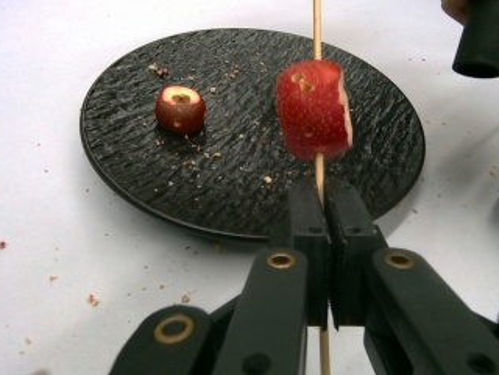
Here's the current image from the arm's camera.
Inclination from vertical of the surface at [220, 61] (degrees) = 78
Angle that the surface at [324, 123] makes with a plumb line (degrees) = 30
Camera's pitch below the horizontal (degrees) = 48
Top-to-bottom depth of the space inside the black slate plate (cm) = 1.4
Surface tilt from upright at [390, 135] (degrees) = 73
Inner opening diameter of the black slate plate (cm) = 19.2
